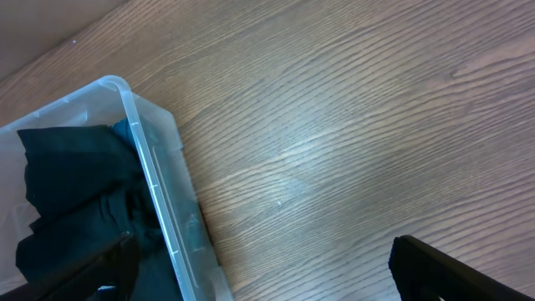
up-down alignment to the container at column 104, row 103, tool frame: 26 millimetres down.
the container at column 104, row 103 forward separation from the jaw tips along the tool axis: 294 millimetres.
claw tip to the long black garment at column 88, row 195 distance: 369 millimetres.
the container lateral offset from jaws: 225 millimetres left.
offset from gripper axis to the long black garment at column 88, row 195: 245 millimetres left / 140 millimetres down.
